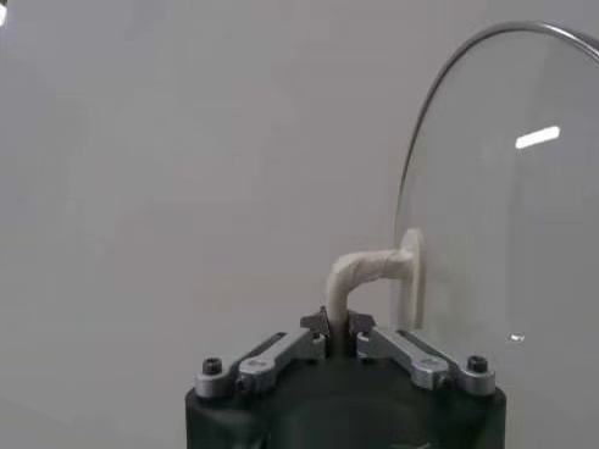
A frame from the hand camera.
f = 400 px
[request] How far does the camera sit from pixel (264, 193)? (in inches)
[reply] 23.2 in
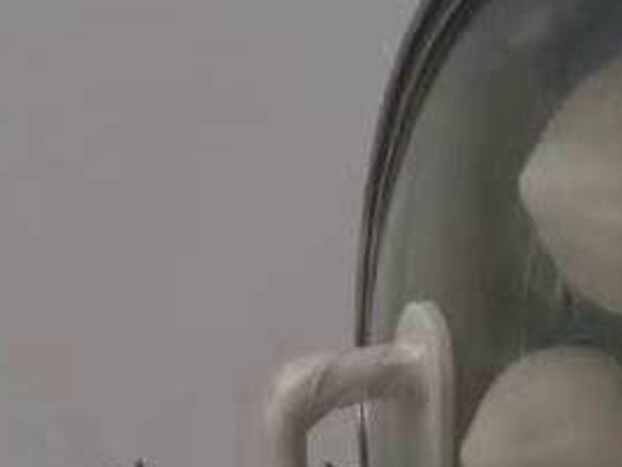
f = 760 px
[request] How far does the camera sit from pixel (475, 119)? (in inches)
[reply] 10.8 in
